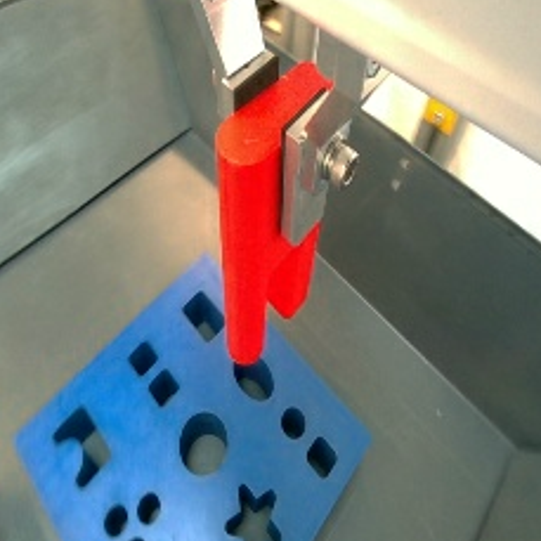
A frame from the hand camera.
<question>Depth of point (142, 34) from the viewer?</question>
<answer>Point (142, 34) appears at a camera distance of 19.1 inches.</answer>
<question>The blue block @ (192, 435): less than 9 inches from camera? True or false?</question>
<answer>False.</answer>
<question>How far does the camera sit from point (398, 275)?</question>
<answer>Point (398, 275) appears at a camera distance of 16.8 inches.</answer>
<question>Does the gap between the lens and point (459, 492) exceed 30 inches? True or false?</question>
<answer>False.</answer>
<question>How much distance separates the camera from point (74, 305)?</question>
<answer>The distance between the lens and point (74, 305) is 16.9 inches.</answer>
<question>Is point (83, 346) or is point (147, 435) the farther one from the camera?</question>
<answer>Out of point (83, 346) and point (147, 435), the one further from the camera is point (83, 346).</answer>
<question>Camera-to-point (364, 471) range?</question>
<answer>The distance from the camera to point (364, 471) comes out to 14.6 inches.</answer>
